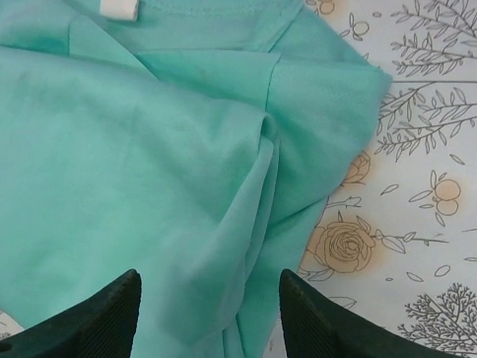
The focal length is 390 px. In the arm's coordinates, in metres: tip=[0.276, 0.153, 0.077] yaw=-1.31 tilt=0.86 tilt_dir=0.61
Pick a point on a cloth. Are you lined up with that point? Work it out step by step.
Cloth: pixel (125, 115)
Going straight down, the gripper lands at: (224, 270)
Offset right in the image ≈ -0.057 m
Offset up in the image ≈ 0.071 m
Image right, in the arm's axes = (cos(yaw), sin(yaw)) = (cos(-1.31), sin(-1.31)) = (0.258, -0.966)
Image up, in the arm's axes = (-sin(yaw), cos(yaw)) = (0.966, 0.258)
Move = offset right · image right + offset up · image up = -0.057 · (0.258, -0.966) + 0.071 · (0.966, 0.258) = (0.054, 0.073) m
New position = tip + move = (0.276, 0.153) + (0.054, 0.073) = (0.330, 0.226) m
Distance to move = √(0.054² + 0.073²) = 0.091 m
Lined up (within 0.02 m)? 0.091 ≥ 0.02, so no
